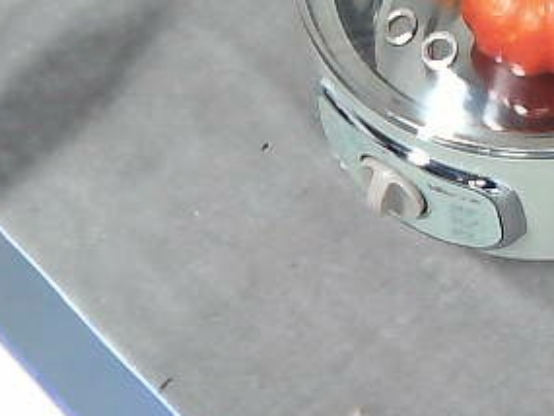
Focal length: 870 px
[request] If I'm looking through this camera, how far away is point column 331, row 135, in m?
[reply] 0.464
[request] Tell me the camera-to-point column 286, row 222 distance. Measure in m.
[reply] 0.528
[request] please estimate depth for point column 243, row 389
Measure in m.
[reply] 0.491
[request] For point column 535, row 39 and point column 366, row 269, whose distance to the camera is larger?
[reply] point column 366, row 269
